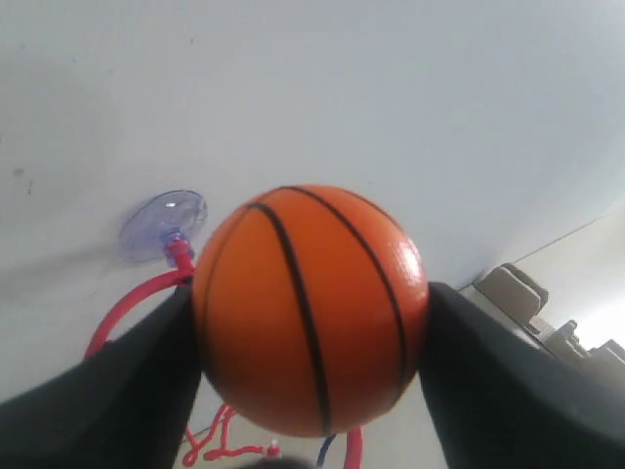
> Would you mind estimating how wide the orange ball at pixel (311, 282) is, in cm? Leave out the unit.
5.0
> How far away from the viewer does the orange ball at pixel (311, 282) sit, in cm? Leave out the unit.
9.5
